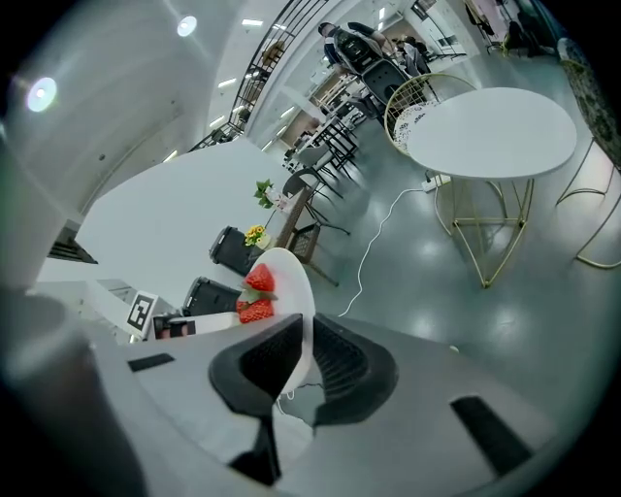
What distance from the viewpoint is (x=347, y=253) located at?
1.326 m

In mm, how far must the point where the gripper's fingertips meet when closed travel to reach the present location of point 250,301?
66

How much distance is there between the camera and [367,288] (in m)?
0.978

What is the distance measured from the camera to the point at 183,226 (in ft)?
6.516

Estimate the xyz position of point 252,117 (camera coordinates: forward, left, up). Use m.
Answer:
(3.952, 1.975, 4.398)

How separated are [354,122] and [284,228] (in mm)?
4138

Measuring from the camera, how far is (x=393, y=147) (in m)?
1.563

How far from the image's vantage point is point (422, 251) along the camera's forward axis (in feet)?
2.583

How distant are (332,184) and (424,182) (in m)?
1.680

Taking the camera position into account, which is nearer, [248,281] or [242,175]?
[248,281]

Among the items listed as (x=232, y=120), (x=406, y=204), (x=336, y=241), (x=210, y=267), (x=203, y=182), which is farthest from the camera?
(x=232, y=120)

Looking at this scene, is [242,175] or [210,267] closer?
[210,267]

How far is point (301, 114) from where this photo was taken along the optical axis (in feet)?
12.511

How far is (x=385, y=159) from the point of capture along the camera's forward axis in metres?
1.581

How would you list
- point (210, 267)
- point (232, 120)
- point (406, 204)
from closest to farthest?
point (406, 204)
point (210, 267)
point (232, 120)

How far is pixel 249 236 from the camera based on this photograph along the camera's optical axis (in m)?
1.048

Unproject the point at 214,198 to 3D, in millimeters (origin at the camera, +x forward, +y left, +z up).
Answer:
(2417, 1784, 874)

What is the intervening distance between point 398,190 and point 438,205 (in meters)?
0.444

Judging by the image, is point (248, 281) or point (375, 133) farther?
point (375, 133)

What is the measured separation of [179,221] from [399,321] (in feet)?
10.114

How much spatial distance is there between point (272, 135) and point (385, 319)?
6024 millimetres

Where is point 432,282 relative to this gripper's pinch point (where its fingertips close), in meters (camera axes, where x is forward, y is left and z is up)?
(0.552, -0.680, -0.156)

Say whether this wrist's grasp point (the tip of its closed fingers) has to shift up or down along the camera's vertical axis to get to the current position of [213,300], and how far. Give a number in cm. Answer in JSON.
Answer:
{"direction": "down", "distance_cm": 67.8}

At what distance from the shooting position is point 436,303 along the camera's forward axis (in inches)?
23.34

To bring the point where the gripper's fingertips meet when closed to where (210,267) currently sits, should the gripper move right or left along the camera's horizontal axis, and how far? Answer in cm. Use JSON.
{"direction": "left", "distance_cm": 155.0}

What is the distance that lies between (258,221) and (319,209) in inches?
48.32

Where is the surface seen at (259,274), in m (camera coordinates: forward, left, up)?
(0.145, 0.052, -0.030)
